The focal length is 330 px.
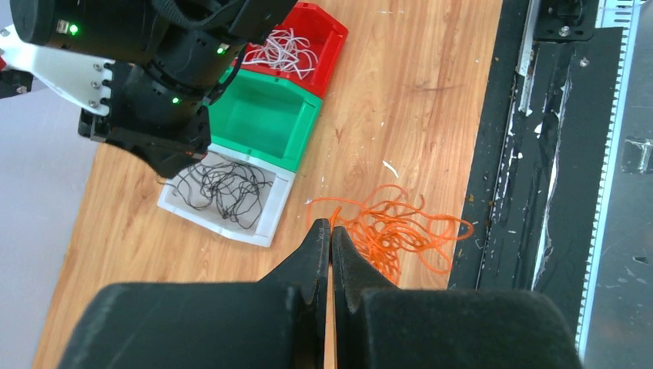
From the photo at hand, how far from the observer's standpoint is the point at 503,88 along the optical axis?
475 mm

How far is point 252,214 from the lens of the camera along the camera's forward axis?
1.790 ft

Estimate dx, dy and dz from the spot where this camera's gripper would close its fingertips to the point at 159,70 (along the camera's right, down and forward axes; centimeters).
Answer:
(-12.3, -10.3, 8.8)

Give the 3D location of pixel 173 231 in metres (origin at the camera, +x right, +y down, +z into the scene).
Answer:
(-0.283, 0.077, 0.590)

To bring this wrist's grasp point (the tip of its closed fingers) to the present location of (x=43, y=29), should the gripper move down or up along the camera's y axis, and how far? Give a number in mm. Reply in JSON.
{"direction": "up", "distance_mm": 99}

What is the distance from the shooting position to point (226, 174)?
0.569m

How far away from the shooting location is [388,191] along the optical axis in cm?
49.6

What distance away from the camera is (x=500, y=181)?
1.499 feet

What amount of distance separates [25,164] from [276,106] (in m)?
0.443

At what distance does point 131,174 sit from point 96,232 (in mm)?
132

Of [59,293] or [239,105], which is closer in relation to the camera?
[239,105]

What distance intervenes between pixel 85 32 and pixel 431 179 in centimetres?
41.7

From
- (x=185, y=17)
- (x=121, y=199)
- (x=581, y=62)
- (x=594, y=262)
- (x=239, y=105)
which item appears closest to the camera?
(x=185, y=17)

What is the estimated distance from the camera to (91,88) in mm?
247

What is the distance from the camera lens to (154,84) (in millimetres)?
243

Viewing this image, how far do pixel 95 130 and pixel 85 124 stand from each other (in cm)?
1.3

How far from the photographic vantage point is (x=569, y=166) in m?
0.431

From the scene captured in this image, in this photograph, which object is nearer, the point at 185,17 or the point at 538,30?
the point at 185,17

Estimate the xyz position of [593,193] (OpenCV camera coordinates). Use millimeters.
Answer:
(333, 7, 419)

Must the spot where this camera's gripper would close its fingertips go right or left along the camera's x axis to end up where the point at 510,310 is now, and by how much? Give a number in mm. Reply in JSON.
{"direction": "right", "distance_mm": 19}

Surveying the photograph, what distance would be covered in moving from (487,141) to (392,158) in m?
0.136

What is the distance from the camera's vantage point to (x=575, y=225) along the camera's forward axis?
41.9 centimetres

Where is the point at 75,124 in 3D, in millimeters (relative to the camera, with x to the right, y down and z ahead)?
(-488, -122, 625)

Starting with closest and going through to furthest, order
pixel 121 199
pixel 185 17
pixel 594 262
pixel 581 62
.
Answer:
pixel 185 17, pixel 594 262, pixel 581 62, pixel 121 199

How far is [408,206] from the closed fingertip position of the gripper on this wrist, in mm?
351

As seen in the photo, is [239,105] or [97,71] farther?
[239,105]

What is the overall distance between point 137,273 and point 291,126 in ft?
1.271
